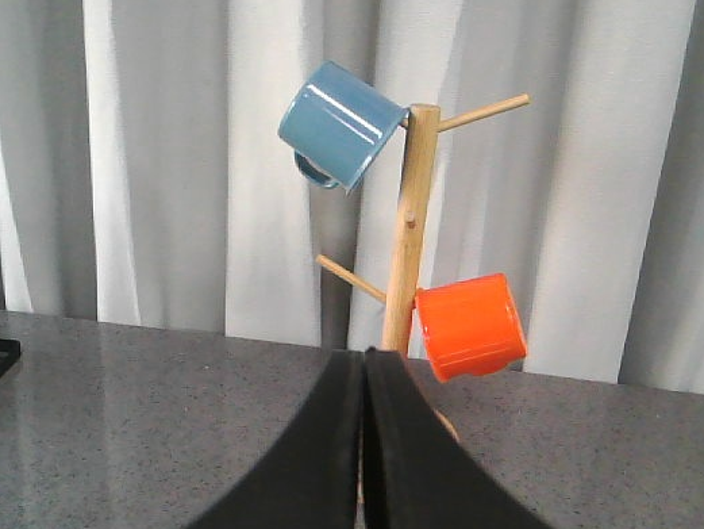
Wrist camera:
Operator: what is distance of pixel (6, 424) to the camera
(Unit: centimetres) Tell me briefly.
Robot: The z-distance from the camera to pixel (6, 424) is 56 cm.
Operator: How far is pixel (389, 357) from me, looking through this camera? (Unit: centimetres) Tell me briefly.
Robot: Pixel (389, 357) has a depth from the camera of 12 cm.
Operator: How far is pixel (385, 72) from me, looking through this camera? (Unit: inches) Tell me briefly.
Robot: The distance between the lens and pixel (385, 72) is 24 in.
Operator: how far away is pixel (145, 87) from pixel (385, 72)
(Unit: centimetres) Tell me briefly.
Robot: The vector from pixel (385, 72) to pixel (145, 87) has a length of 22 cm.
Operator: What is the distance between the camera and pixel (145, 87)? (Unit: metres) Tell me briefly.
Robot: Pixel (145, 87) is at a depth of 0.62 m.
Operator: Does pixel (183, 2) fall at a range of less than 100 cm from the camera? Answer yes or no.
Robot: Yes
